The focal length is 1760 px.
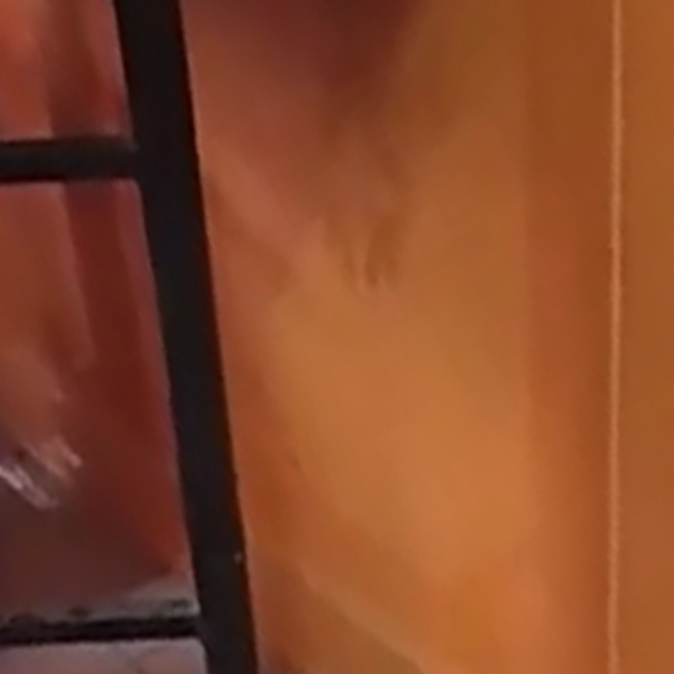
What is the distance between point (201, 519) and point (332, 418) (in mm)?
183

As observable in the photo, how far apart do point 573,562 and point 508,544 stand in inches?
1.96

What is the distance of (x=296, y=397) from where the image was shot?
125.8 cm

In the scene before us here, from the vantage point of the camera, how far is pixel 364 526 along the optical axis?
4.305ft

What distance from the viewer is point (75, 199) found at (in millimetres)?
1613

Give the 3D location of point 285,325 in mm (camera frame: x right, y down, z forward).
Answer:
(-37, -8, 1244)

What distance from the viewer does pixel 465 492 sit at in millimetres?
1299

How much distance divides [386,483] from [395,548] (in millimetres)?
52

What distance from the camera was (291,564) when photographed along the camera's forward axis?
1.32 meters

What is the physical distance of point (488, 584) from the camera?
1.31 m

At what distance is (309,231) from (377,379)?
0.447 ft

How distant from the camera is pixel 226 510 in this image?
44.63 inches

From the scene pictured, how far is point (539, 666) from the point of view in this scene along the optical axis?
4.317ft

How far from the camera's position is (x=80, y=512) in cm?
164.3

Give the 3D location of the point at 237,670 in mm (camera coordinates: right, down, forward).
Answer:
(-64, 216, 1132)

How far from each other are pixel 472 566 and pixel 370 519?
0.08 metres

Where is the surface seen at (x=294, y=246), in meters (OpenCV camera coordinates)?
(-0.029, -0.062, 1.204)

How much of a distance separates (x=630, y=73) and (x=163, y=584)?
0.72m
